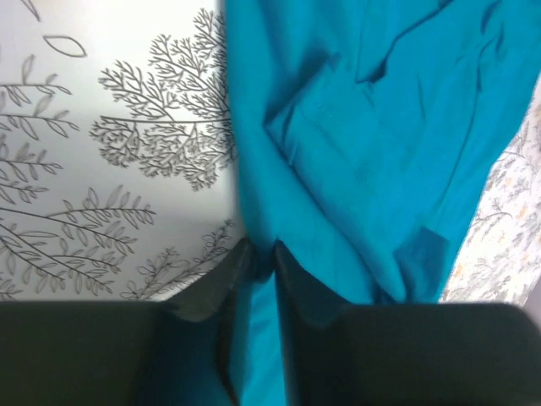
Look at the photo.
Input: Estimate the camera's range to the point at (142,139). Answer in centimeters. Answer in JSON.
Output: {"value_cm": 10.6}
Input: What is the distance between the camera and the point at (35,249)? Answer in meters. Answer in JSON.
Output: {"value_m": 0.103}
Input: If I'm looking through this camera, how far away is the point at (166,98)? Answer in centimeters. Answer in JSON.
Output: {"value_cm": 10.5}
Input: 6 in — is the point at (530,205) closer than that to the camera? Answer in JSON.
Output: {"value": false}
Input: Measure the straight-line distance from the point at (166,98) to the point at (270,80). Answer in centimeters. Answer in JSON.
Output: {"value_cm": 3.8}
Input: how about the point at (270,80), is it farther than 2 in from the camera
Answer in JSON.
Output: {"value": true}
